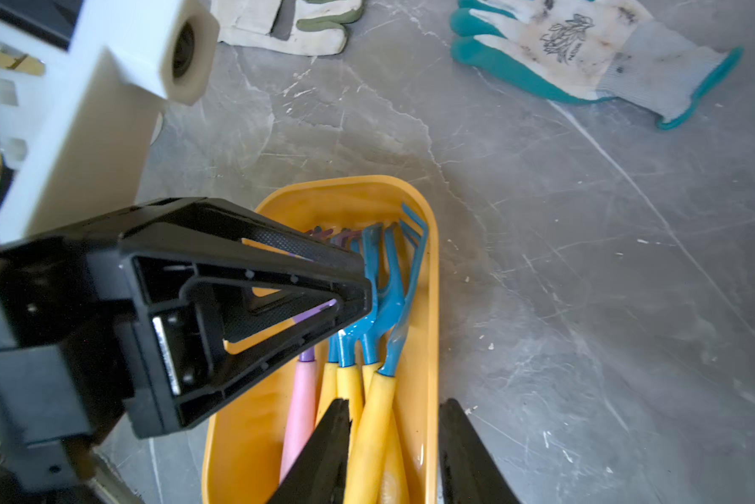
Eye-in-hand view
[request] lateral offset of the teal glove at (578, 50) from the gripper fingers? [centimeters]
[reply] Roughly 16.1 centimeters right.
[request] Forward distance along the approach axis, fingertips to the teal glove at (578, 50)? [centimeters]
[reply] 22.6 centimeters or so.
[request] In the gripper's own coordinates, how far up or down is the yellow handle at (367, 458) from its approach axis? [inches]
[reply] You'd move 4.3 inches down.
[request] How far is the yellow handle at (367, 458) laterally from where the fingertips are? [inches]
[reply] 0.5 inches left, more or less.
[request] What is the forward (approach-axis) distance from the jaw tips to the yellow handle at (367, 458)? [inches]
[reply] Around 1.9 inches to go.
